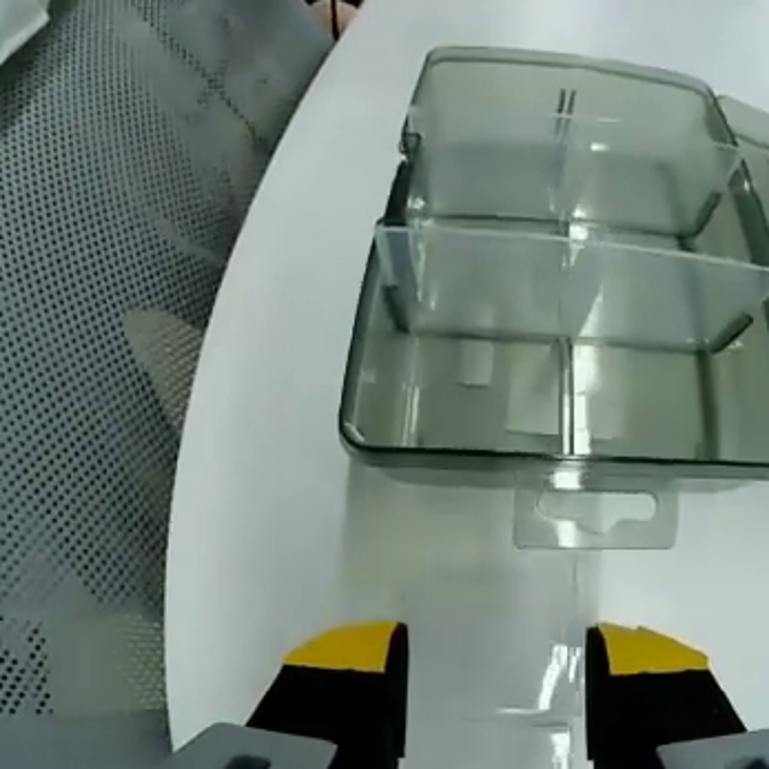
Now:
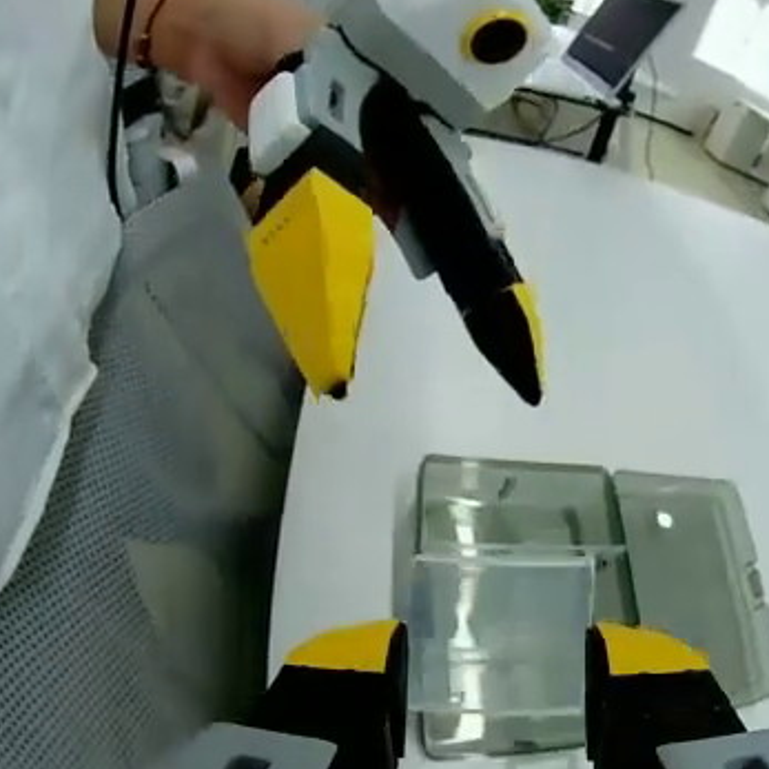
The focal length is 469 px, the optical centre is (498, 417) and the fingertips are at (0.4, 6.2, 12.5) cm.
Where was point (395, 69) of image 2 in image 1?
out of view
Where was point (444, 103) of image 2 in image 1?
out of view
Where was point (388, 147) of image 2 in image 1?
out of view
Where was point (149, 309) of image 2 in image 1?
[125, 7]
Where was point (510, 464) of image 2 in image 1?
[564, 61]
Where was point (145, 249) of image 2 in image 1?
out of view
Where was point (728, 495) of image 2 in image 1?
out of view
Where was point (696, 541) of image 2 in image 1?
out of view
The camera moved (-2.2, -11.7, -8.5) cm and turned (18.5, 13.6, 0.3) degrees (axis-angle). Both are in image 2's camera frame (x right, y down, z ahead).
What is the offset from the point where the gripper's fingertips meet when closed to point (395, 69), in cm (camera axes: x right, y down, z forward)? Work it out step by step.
Match in image 1: out of view, so can't triangulate
Depth ≈ 13.7 cm
Right of the camera ≈ -3.8 cm
Down from the camera ≈ -13.0 cm
Offset = (right, down, depth) − fingertips = (-3.8, -13.0, 13.7) − (0.4, 6.2, 12.5) = (-4.2, -19.2, 1.2) cm
Would the fingertips close on that exact spot? no
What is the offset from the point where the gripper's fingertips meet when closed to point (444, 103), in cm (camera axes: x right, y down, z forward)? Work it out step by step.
Match in image 1: out of view, so can't triangulate
Depth ≈ 16.3 cm
Right of the camera ≈ -2.3 cm
Down from the camera ≈ -13.1 cm
Offset = (right, down, depth) − fingertips = (-2.3, -13.1, 16.3) − (0.4, 6.2, 12.5) = (-2.7, -19.3, 3.8) cm
Would the fingertips close on that exact spot? no
